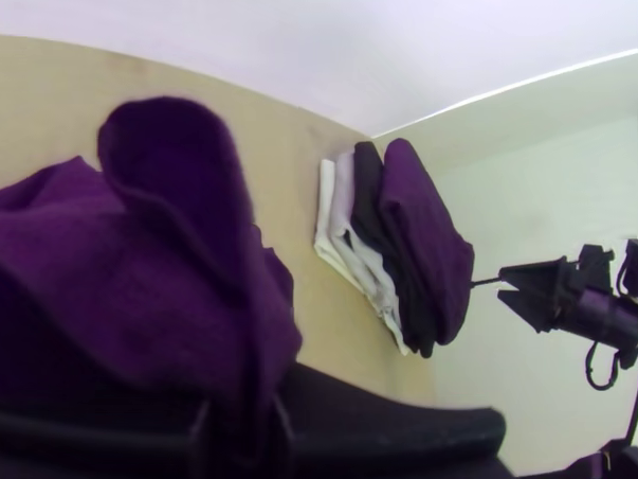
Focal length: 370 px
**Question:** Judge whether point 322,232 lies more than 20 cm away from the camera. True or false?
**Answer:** true

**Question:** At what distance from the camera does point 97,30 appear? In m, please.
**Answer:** 0.34 m

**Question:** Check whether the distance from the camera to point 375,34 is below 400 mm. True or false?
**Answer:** false

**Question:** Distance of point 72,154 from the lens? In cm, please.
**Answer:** 22 cm

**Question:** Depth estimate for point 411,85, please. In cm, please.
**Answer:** 79 cm

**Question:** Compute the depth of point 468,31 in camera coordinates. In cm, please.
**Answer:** 59 cm

